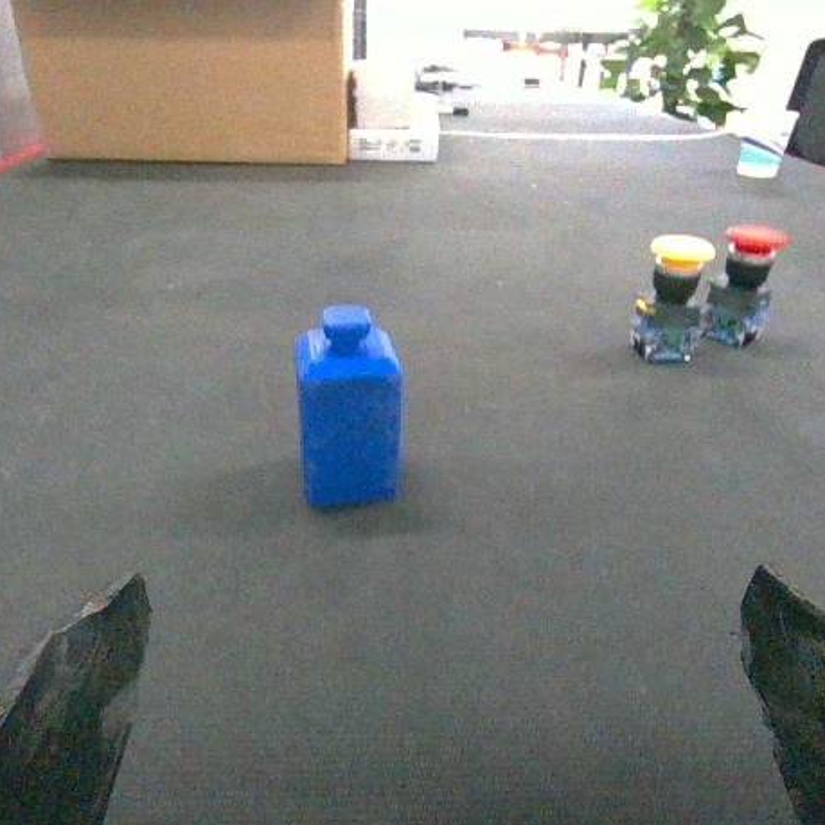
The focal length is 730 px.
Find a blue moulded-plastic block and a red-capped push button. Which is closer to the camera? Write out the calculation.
Blue moulded-plastic block: at (349, 367), depth ≈ 32.8 cm
Red-capped push button: at (748, 238), depth ≈ 49.2 cm
Depths: 32.8 < 49.2
Closer to the camera: blue moulded-plastic block
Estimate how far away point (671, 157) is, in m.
1.240
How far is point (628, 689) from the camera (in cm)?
27.1
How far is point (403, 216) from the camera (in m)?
0.854
